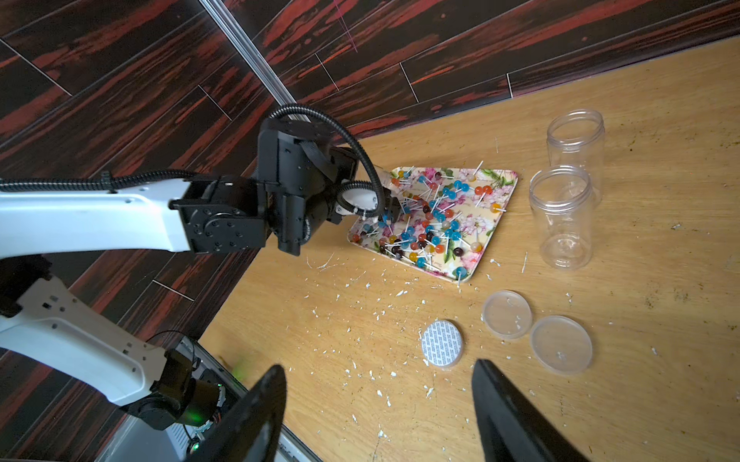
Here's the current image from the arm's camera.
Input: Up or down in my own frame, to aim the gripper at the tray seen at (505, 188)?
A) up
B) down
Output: B)
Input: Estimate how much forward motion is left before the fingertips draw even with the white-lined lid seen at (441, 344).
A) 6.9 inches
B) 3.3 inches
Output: A)
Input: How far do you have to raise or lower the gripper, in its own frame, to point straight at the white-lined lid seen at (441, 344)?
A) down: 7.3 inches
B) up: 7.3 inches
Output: A)
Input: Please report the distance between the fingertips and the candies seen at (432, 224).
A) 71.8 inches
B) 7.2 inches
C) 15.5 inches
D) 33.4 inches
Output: C)
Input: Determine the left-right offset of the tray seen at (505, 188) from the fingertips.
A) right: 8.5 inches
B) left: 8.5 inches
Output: A)
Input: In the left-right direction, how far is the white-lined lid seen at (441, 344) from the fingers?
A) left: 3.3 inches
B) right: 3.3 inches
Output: B)
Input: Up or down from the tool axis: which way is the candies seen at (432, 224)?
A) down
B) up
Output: A)
